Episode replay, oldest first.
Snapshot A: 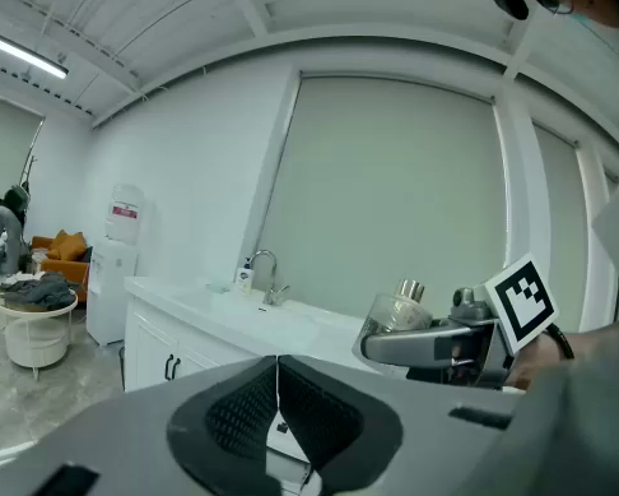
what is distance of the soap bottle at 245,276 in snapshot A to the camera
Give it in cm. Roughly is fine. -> 94 centimetres
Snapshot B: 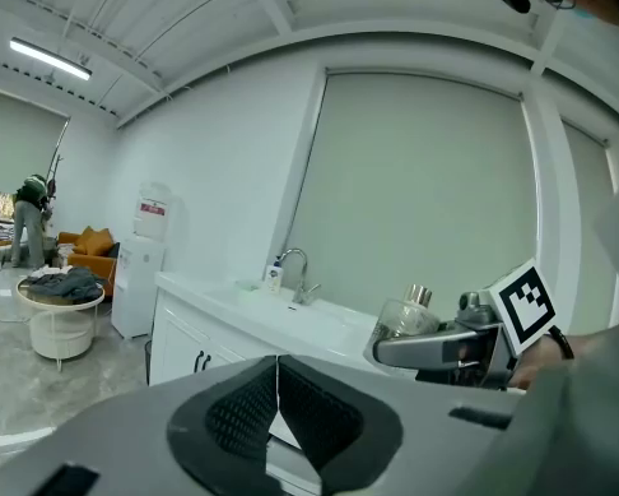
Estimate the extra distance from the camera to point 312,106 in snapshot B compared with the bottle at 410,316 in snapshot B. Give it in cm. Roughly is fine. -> 105 centimetres
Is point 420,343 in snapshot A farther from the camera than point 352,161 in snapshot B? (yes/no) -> No
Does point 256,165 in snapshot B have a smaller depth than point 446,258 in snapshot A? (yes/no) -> No
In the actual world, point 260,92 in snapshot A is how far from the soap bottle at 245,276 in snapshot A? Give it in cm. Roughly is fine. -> 137 centimetres
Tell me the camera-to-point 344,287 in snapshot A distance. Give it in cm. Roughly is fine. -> 109 centimetres
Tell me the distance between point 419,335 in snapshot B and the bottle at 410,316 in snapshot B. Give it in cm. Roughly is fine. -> 2 centimetres
